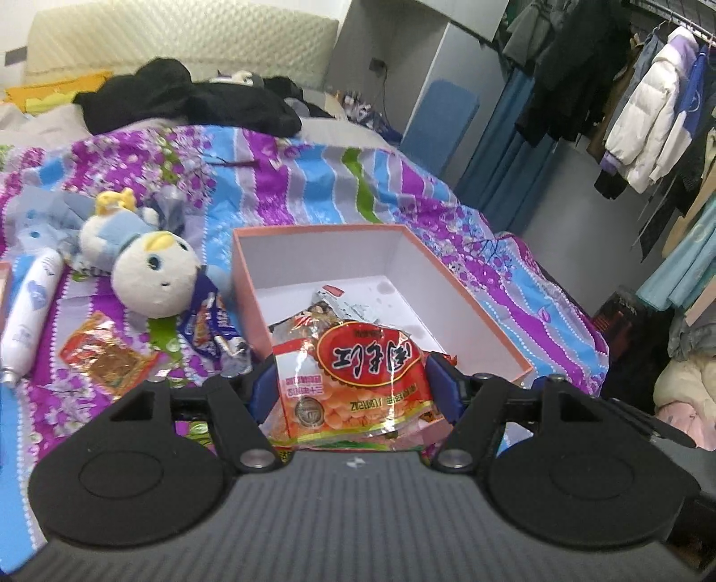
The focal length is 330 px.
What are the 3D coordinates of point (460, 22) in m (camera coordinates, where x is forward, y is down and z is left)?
(1.445, -1.503, -0.591)

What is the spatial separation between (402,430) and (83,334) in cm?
45.3

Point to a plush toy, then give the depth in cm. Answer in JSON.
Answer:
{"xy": [152, 278], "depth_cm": 37.0}

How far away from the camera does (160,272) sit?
1.237 feet

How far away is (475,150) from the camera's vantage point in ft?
7.66

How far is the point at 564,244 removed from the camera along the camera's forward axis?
80.88 inches

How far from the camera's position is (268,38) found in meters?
1.46

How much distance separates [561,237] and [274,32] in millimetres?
2294

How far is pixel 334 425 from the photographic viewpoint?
0.12 metres

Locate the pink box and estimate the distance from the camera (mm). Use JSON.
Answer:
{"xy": [470, 305], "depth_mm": 484}

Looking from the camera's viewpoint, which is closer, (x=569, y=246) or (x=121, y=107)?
(x=121, y=107)

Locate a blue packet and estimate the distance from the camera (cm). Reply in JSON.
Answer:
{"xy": [210, 323], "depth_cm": 36.5}

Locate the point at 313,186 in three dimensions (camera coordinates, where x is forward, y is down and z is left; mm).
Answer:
(756, -219, 106)

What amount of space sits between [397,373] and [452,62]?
6.912ft

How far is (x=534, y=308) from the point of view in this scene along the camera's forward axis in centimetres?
74.3

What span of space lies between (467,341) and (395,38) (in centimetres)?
213.7

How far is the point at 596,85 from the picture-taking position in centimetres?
98.6

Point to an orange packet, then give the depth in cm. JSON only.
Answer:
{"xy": [108, 358], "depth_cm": 33.8}

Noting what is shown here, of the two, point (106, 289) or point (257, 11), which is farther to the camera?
point (257, 11)

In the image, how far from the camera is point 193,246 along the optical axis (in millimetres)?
530

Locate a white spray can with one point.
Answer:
(29, 314)

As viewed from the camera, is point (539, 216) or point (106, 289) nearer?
point (106, 289)
